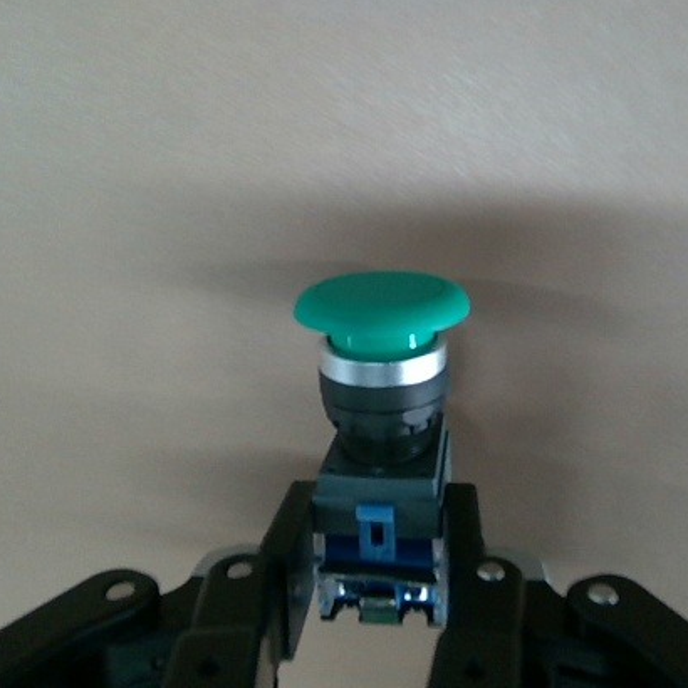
depth reading for the green cap: 13.5 centimetres
the green cap len: 3.7 centimetres
